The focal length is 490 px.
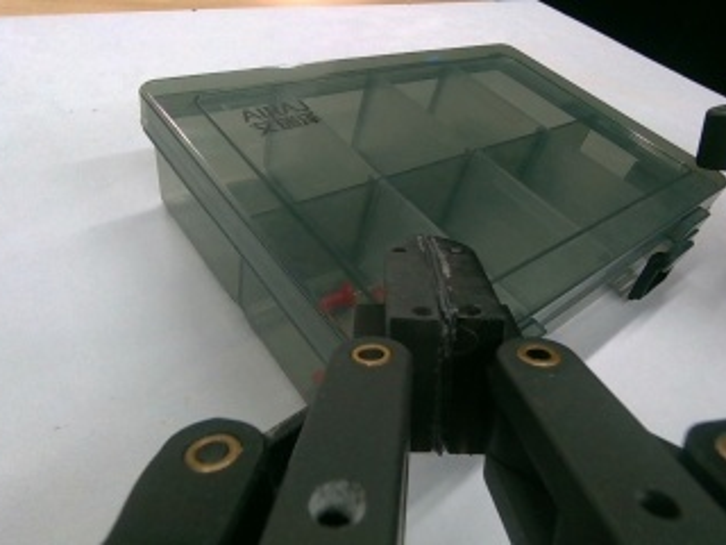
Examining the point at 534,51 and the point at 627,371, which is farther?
the point at 534,51

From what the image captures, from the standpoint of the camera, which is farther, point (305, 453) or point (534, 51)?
point (534, 51)

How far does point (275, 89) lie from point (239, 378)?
0.380ft

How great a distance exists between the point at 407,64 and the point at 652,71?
0.340 m

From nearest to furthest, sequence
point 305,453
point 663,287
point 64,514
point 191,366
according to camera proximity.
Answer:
point 305,453 < point 64,514 < point 191,366 < point 663,287

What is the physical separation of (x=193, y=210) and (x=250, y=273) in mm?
38

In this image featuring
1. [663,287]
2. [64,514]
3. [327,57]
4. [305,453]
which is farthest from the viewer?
[327,57]

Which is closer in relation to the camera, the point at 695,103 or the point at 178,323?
the point at 178,323

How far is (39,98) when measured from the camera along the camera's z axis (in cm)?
22.4

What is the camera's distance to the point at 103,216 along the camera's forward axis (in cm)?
18.3

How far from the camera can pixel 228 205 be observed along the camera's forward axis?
14.6 cm

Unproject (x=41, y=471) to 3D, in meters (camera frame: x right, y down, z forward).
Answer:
(-0.078, 0.049, 0.121)

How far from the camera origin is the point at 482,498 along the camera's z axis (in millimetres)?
138

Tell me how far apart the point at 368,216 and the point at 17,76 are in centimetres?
18.8

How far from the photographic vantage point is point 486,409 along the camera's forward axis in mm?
80

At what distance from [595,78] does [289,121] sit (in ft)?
1.062

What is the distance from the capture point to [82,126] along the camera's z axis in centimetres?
21.7

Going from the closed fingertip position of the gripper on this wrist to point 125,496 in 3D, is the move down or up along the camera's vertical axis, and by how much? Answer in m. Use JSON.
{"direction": "down", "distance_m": 0.047}

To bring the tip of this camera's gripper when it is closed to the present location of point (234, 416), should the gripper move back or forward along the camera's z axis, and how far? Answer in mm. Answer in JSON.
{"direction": "forward", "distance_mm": 27}

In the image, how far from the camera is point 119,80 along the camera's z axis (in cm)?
24.9

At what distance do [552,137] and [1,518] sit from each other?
9.80 inches

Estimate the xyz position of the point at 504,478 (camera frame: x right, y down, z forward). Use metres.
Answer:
(0.022, 0.031, 0.074)

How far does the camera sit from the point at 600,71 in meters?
0.421

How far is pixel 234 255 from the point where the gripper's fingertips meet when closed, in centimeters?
6.6

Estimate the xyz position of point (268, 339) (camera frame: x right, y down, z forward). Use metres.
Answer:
(-0.029, 0.021, 0.155)

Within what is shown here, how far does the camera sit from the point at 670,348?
0.197m

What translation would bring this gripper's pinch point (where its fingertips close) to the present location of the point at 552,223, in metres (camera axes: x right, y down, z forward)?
(0.056, -0.025, 0.062)
